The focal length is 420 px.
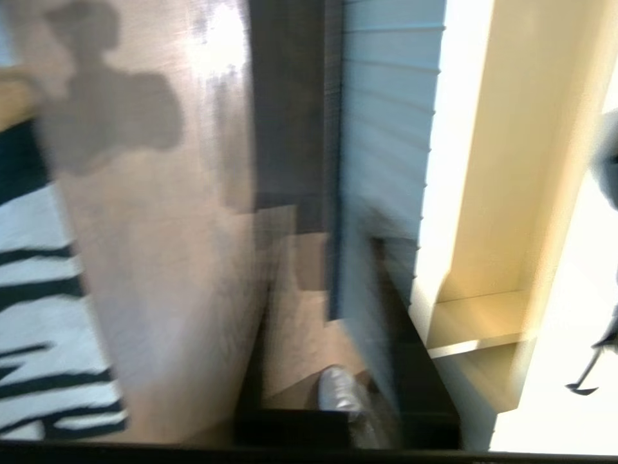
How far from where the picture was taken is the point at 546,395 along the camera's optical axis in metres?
0.363

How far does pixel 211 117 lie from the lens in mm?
588

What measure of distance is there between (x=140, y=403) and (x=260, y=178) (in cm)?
47.9

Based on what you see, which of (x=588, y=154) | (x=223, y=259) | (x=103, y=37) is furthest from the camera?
(x=223, y=259)

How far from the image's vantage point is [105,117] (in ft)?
1.795

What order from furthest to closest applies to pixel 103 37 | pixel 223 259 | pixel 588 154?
pixel 223 259 → pixel 103 37 → pixel 588 154

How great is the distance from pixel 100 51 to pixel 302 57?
27.1 centimetres

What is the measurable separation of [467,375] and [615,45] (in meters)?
0.288

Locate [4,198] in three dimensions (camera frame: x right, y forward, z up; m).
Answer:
(-0.423, 0.541, 0.047)

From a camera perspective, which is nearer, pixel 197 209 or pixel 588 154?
pixel 588 154

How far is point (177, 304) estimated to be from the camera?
2.265ft

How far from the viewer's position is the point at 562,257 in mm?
299

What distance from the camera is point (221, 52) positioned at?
0.558 m

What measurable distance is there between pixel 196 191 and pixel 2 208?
268 millimetres

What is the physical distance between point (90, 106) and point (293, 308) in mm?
456

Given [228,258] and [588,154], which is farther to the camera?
[228,258]

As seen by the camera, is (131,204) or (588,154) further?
(131,204)

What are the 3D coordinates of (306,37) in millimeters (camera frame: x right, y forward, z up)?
(-5, 579, 273)

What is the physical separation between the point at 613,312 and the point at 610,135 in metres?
0.153

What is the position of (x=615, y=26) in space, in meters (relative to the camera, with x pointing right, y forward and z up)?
(0.168, 0.235, 0.113)

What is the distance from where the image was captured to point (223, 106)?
0.586m

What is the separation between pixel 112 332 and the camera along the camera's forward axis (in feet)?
2.206

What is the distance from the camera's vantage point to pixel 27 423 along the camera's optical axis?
68.5 centimetres
